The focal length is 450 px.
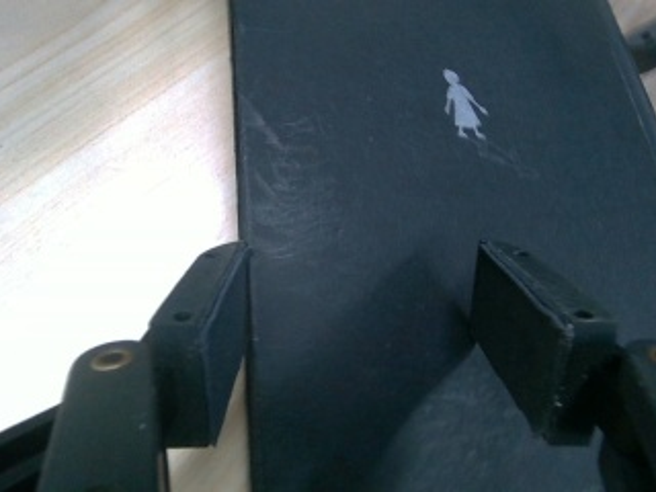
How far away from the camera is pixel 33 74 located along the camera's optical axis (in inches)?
5.64

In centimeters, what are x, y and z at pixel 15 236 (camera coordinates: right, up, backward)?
(-9.0, 0.3, -12.5)

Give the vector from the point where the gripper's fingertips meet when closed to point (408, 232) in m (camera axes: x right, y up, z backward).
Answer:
(0.016, 0.011, -0.018)

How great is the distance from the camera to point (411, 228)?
13.3 cm

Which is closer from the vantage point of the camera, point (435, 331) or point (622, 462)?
point (622, 462)

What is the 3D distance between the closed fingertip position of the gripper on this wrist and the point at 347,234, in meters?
0.017

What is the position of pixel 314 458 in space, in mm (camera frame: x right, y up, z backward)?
(-3, -46, -97)

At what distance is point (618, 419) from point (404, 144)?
4.06 inches

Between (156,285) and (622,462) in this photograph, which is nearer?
(622,462)

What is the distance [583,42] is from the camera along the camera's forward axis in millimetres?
181

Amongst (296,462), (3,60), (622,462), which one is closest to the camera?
(622,462)

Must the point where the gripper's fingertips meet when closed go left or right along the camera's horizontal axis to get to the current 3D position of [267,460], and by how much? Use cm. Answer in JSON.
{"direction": "left", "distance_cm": 2.1}

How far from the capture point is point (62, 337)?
12.0 cm

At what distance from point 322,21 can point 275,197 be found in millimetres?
82

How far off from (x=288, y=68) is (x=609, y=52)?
13.3cm

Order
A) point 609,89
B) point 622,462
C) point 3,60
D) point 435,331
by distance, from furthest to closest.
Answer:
point 609,89
point 3,60
point 435,331
point 622,462

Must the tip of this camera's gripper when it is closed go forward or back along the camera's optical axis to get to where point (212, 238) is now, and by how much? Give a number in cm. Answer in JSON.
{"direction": "forward", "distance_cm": 2.7}

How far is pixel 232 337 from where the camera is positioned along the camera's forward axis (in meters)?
0.083

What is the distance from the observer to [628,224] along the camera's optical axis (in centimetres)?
15.4

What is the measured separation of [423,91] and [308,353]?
0.345ft

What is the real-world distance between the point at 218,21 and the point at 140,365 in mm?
152

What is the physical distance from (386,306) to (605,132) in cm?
11.9

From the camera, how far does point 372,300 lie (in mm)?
118

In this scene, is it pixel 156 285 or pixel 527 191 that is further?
pixel 527 191

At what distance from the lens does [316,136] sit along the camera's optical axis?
0.144m

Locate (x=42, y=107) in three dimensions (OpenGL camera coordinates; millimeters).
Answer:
(-92, 45, -140)

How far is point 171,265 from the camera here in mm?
134
